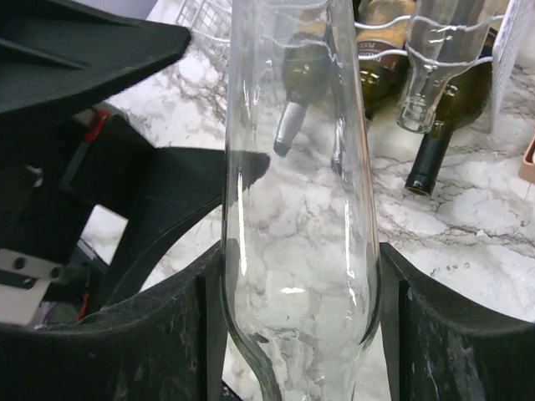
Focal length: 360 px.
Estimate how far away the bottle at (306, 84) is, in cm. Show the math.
Real size ≈ 1.7 cm
Endpoints: (282, 80), (326, 88)
Apparent size = √((326 - 282)² + (88 - 80)²) = 45 px
Distance from the camera = focal length · real size / apparent size = 360 · 1.7 / 45 = 13.6 cm
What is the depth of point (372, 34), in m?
0.401
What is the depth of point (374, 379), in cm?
38.6
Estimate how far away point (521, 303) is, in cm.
35.4
